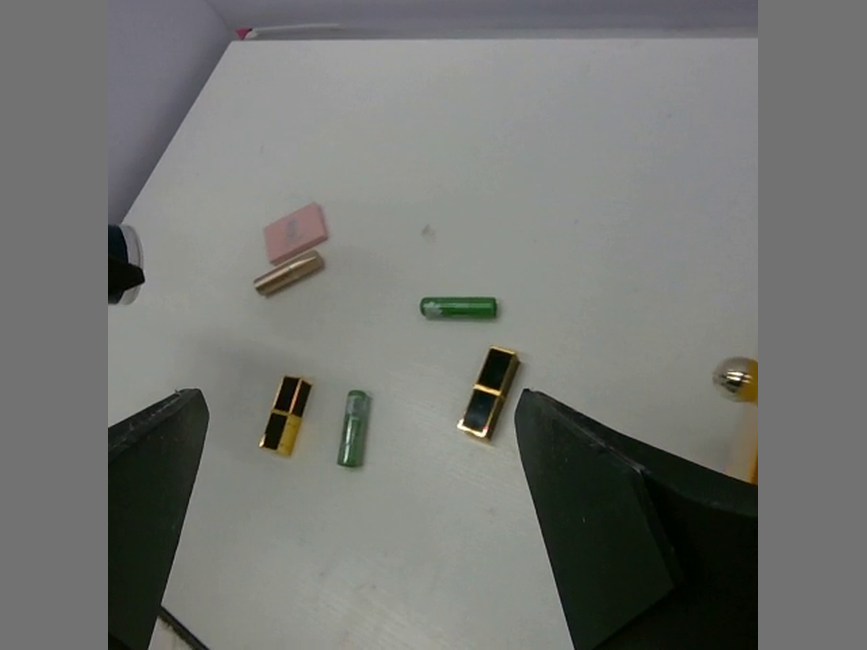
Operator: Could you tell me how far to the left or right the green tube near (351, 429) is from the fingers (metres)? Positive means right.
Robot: -0.007
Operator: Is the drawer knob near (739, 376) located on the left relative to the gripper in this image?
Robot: no
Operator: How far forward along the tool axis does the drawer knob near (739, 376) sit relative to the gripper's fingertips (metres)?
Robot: 0.068
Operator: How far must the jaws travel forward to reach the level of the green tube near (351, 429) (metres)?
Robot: 0.158
